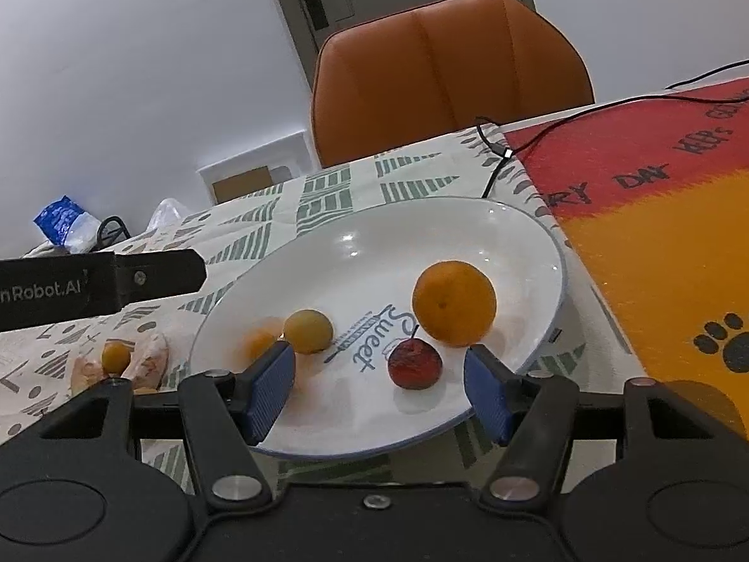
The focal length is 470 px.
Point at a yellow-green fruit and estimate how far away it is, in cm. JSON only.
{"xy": [308, 331], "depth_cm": 26.3}
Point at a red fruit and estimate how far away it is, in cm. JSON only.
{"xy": [414, 362], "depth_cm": 21.2}
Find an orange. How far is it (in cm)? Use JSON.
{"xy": [453, 296], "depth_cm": 22.2}
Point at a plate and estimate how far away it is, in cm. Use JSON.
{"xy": [355, 268], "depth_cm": 32.0}
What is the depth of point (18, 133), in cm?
168.6
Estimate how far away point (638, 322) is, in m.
0.219
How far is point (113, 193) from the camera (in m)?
1.842
